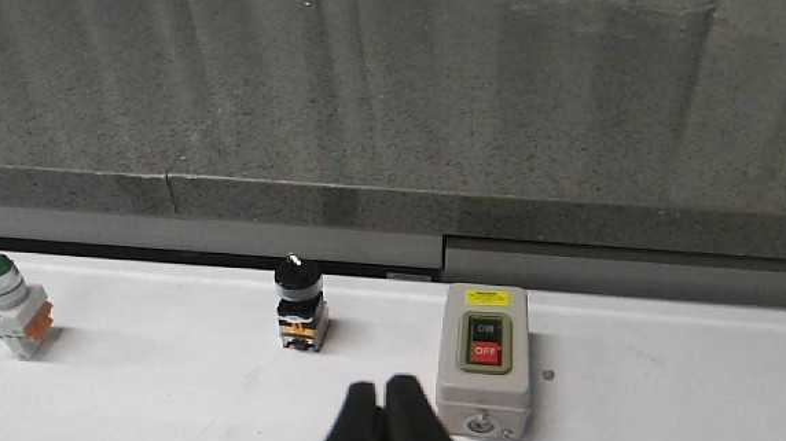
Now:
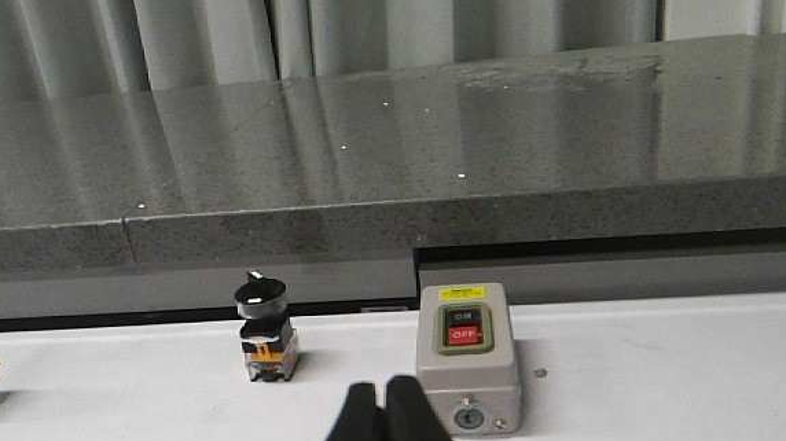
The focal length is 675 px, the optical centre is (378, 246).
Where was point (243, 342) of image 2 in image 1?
[280, 319]
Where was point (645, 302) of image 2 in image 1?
[655, 304]
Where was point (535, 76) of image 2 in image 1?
[585, 4]
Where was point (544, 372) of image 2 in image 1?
[552, 375]
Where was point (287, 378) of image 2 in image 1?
[317, 349]
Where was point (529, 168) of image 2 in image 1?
[567, 162]
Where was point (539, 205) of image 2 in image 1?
[571, 213]
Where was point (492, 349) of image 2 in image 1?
[509, 372]
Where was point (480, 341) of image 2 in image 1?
[499, 361]
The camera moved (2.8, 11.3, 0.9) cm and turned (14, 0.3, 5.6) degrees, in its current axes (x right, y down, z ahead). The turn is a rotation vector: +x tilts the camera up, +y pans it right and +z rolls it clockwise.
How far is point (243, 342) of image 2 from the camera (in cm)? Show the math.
Match in image 1: (280, 319)
Lens distortion: small
Without the rotation = (280, 319) rotated by (-14, -0.3, -5.6) degrees = (287, 504)
Parallax in y = 504 − 342 = 162 px
Pixels from centre = 504 − 246 = 258 px
Depth = (focal length × move down − pixels from centre × move ahead) / parallax = (675 × 11.3 − 258 × 0.9) / 162 = (7627.5 − 232.2) / 162 = 7395.3 / 162 = 45.6 cm
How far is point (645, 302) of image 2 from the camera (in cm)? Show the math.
Match in image 1: (655, 304)
Lens distortion: small
Without the rotation = (655, 304) rotated by (-14, -0.3, -5.6) degrees = (677, 447)
Parallax in y = 447 − 302 = 145 px
Pixels from centre = 447 − 246 = 201 px
Depth = (focal length × move down − pixels from centre × move ahead) / parallax = (675 × 11.3 − 201 × 0.9) / 145 = (7627.5 − 180.9) / 145 = 7446.6 / 145 = 51.4 cm
